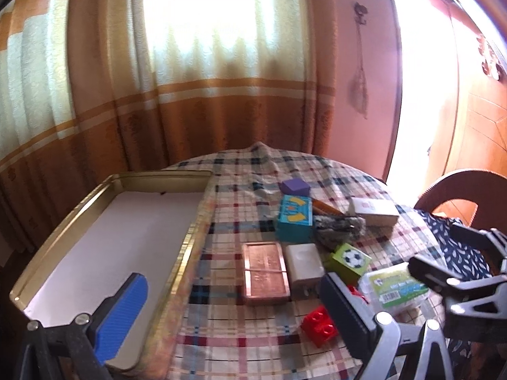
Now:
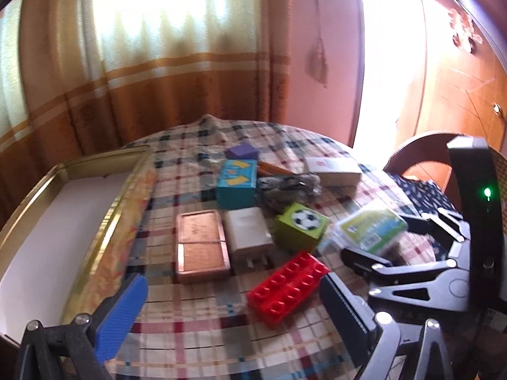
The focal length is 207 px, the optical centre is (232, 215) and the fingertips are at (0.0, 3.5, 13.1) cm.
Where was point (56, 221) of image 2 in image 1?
[110, 230]
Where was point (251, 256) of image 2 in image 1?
[306, 286]
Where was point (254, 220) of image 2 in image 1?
[311, 255]
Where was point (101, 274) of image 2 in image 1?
[178, 293]
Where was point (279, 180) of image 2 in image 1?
[332, 220]
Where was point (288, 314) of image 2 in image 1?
[333, 336]
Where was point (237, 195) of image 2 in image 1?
[296, 231]
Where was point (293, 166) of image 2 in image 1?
[339, 203]
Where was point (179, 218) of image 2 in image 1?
[244, 247]
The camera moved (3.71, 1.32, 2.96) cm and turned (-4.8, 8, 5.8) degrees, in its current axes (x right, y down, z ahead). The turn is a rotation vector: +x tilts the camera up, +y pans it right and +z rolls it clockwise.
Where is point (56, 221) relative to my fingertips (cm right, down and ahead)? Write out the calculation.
In image 1: (110, 230)
Lens distortion: too large to triangulate
Depth ~ 21.3 cm
Right of the camera ~ -24.8 cm
Down from the camera ~ 0.8 cm
From the fingertips = (right, down, depth) - fingertips = (-24.8, 0.8, 21.3) - (0.0, 3.5, 13.1) = (-24.8, -2.7, 8.2) cm
Is that point where the fingertips would close? no
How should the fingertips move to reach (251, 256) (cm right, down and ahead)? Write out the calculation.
In image 1: (306, 286)
Lens distortion: too large to triangulate
Depth ~ 17.6 cm
Right of the camera = (x - centre x) * depth / focal length = (251 - 232) * 17.6 / 207 = 1.6 cm
Down from the camera = (y - centre y) * depth / focal length = (256 - 215) * 17.6 / 207 = 3.5 cm
From the fingertips = (right, down, depth) - fingertips = (1.6, 3.5, 17.6) - (0.0, 3.5, 13.1) = (1.6, 0.0, 4.5) cm
Is that point where the fingertips would close? no
